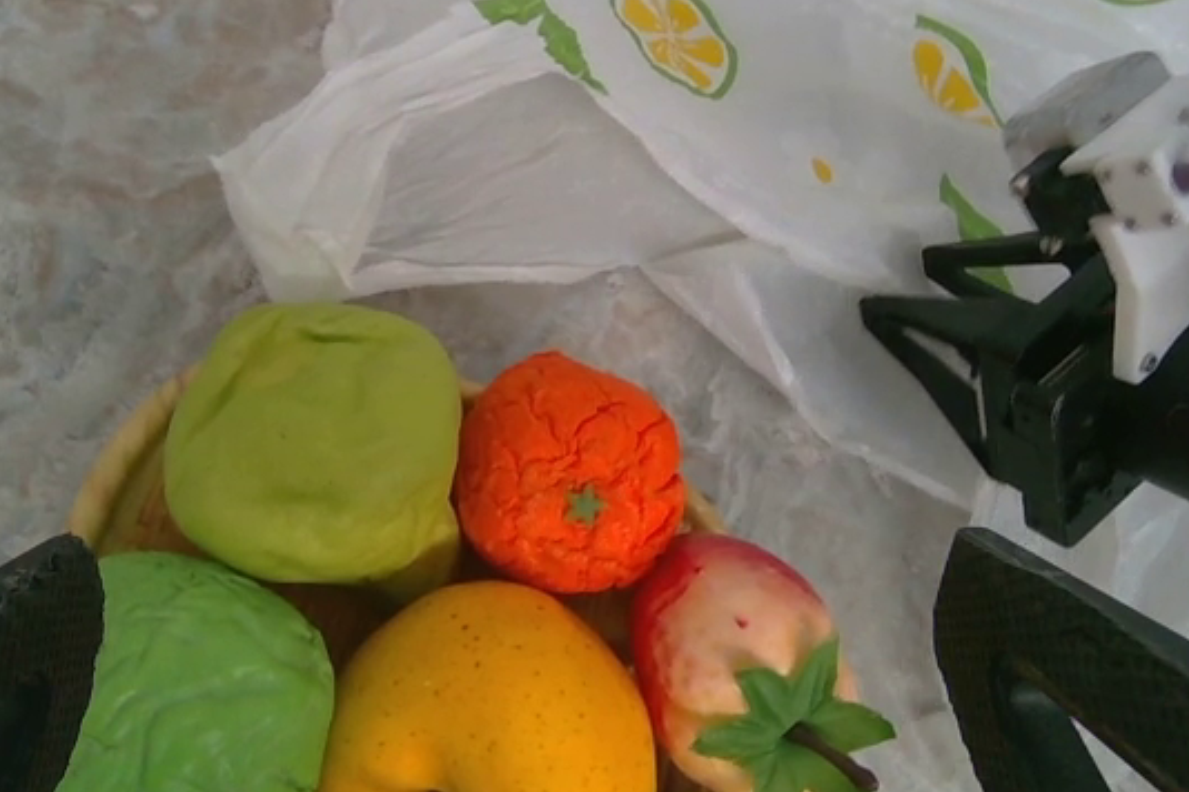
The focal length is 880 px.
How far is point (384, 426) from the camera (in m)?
0.18
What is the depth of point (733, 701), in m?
0.19
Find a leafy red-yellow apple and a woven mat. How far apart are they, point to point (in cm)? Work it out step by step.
Leafy red-yellow apple: at (733, 632), depth ≈ 19.9 cm
Woven mat: at (121, 477), depth ≈ 21.5 cm
Offset across the image ≈ 15.1 cm
Depth offset = 21.5 − 19.9 = 1.6 cm
Straight-line distance = √(offset across the image² + depth offset²) = √(15.1² + 1.6²) = 15.2 cm
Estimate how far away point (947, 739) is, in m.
0.31
